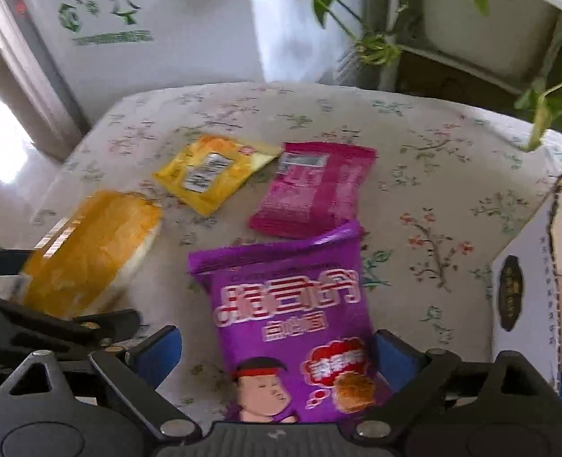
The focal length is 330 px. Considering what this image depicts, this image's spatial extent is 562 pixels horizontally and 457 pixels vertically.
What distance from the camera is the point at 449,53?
0.421 meters

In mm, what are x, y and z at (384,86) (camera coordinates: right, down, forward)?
(172, -240, 498)

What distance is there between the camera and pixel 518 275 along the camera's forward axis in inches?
5.30

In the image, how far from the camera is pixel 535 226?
0.124m

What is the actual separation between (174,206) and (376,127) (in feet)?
0.573

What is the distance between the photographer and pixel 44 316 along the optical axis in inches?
4.54

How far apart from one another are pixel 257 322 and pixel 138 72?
0.405 m

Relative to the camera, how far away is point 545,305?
0.104 metres

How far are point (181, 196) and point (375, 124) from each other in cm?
16.9

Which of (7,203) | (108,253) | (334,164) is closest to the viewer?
(108,253)

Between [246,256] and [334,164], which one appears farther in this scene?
[334,164]

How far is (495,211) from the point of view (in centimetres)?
20.5

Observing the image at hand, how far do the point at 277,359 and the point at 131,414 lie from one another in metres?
0.082

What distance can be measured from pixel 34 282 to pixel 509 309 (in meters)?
0.256

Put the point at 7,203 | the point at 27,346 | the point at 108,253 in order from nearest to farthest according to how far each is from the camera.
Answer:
the point at 27,346 < the point at 108,253 < the point at 7,203

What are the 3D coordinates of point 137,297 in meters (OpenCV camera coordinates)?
(-0.089, 0.041, 0.188)

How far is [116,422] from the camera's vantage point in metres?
0.051

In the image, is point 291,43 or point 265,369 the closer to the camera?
point 265,369

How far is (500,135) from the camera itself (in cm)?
25.5

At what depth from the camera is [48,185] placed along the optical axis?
69.0 centimetres

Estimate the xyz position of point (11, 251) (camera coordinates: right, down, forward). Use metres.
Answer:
(-0.187, 0.012, 0.173)

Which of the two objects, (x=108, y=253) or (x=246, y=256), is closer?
(x=246, y=256)

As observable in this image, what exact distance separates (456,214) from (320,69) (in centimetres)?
27.4
